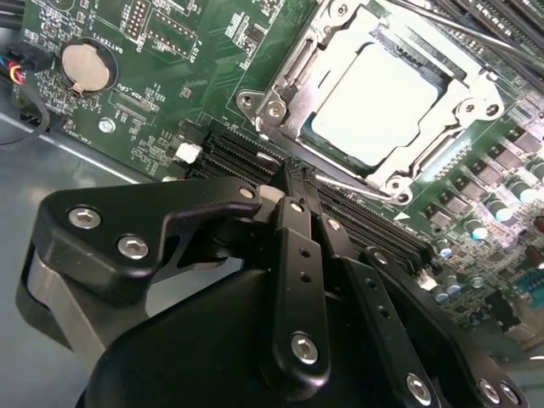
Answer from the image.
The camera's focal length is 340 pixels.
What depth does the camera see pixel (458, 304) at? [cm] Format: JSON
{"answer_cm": 22.0}

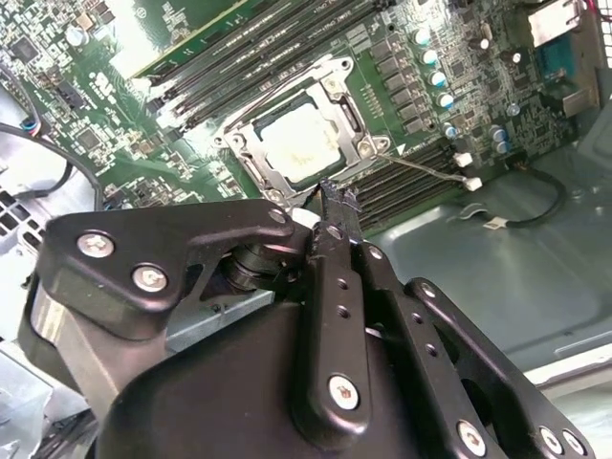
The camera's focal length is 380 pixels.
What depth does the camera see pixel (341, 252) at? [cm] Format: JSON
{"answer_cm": 11.5}

